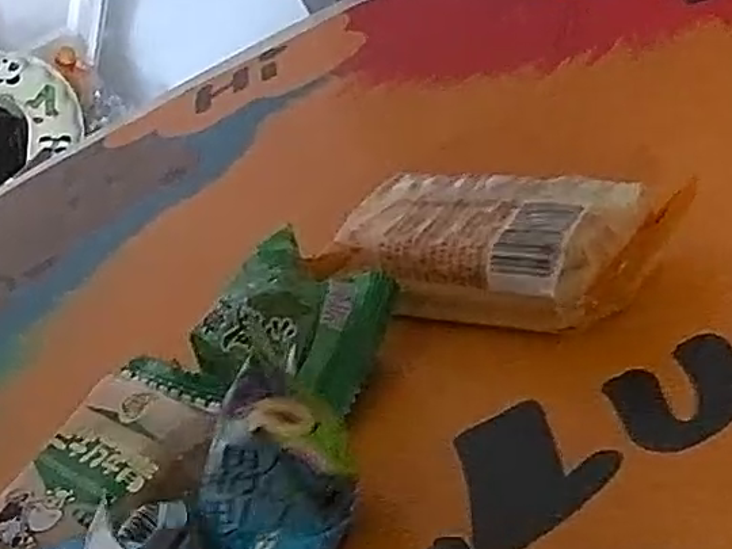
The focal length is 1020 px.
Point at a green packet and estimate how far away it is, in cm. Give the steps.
Position in the image: (294, 321)
Edges: (221, 293), (372, 368)
Apparent size = sqrt((372 - 221)^2 + (368 - 293)^2) = 169 px
Real size: about 4.3 cm
Depth = focal length * real size / apparent size = 1020 * 4.3 / 169 = 26.0 cm
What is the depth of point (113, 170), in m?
0.505
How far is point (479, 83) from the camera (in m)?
0.371
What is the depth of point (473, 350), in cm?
24.7
